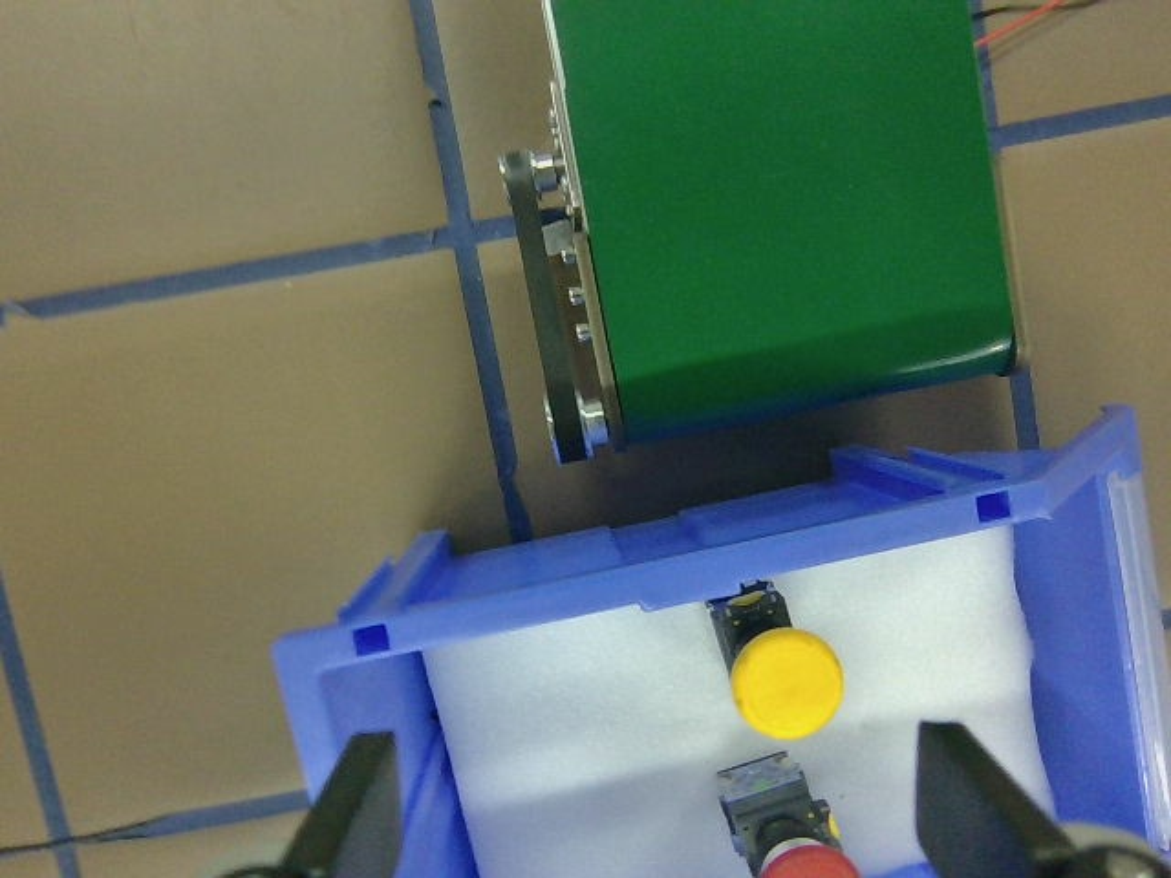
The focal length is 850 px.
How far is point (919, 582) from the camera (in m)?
0.385
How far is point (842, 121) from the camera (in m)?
0.304
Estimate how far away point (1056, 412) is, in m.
0.389
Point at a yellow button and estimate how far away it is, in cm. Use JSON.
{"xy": [787, 675], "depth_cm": 32.5}
